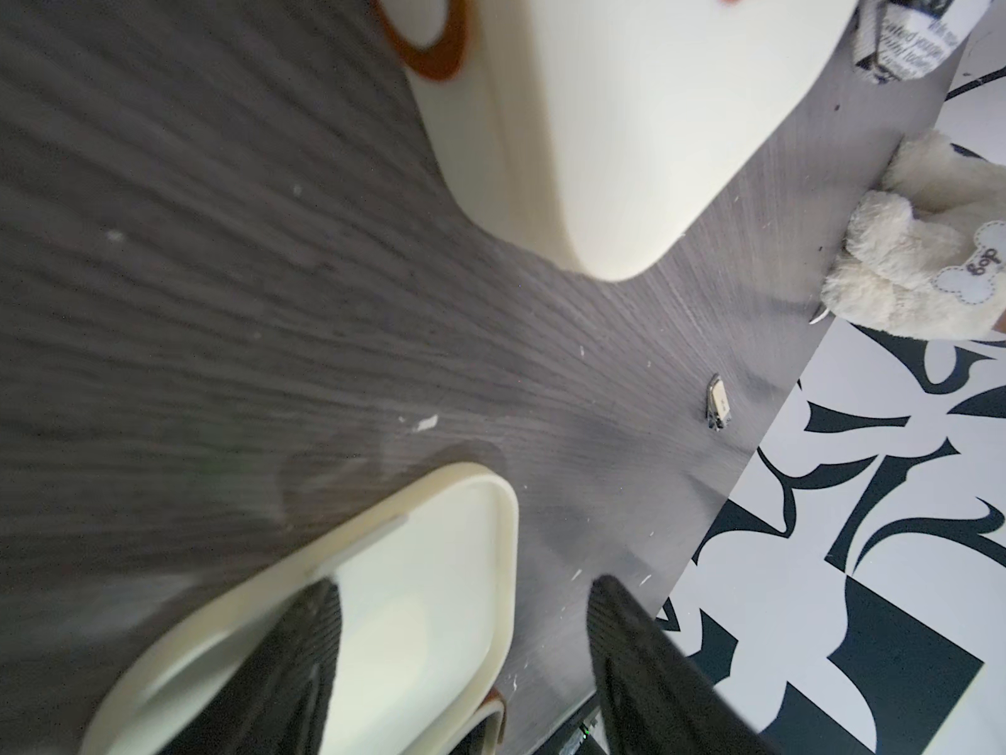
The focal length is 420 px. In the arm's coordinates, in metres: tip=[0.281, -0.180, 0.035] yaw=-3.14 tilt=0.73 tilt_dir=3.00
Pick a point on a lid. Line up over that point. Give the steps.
Lid: pixel (414, 556)
Where the gripper would land: (408, 549)
Error right in the image ≈ 0.001 m
Error up in the image ≈ -0.004 m
Image right, in the arm's axes = (cos(yaw), sin(yaw)) = (cos(-3.14), sin(-3.14)) = (-1.000, -0.002)
Image up, in the arm's axes = (-sin(yaw), cos(yaw)) = (0.002, -1.000)
Move = error right * image right + error up * image up = 0.001 * (-1.000, -0.002) + (-0.004) * (0.002, -1.000) = (-0.001, 0.004) m
Target = tip + move = (0.281, -0.180) + (-0.001, 0.004) = (0.280, -0.176) m
Distance to move = sqrt((-0.001)^2 + 0.004^2) = 0.004 m
Lined up before moving (within 0.02 m)? 0.004 < 0.02, so yes
